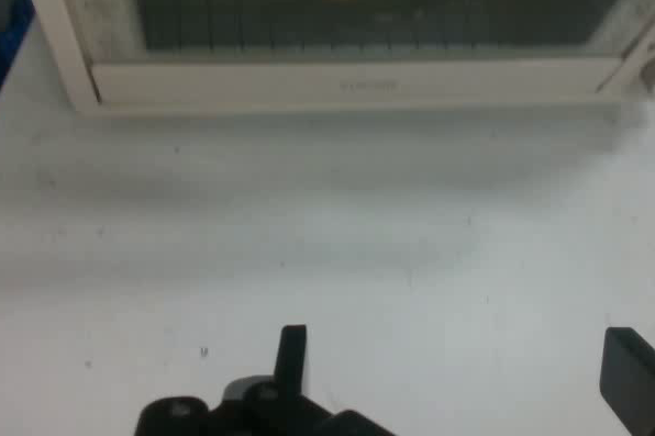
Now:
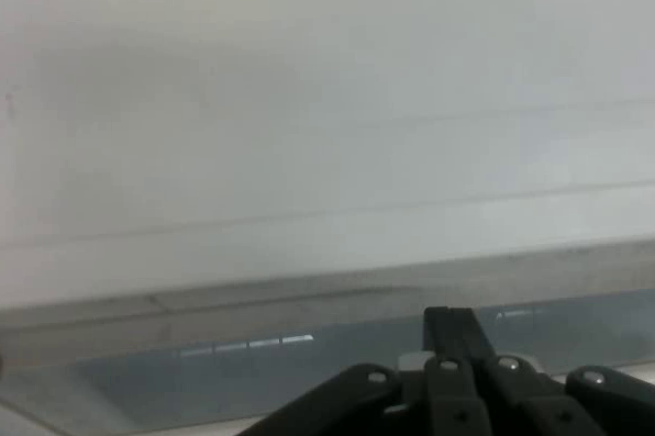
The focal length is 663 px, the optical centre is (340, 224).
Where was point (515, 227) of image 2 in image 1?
out of view
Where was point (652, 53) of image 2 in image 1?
out of view
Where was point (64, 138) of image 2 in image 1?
out of view
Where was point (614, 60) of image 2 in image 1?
out of view
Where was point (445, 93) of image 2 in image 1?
out of view
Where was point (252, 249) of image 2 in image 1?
out of view
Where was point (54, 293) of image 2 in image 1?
out of view
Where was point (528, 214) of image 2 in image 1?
out of view
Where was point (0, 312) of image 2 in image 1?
out of view
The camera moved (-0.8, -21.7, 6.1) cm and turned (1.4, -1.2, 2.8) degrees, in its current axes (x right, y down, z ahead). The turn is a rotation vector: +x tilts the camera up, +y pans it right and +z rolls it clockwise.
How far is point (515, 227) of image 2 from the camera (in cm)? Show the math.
Same point in image 1: out of view, so can't triangulate
Depth by eye ≈ 22.4 cm
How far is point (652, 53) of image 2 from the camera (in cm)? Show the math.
Same point in image 1: out of view, so can't triangulate
Depth by eye ≈ 26.2 cm
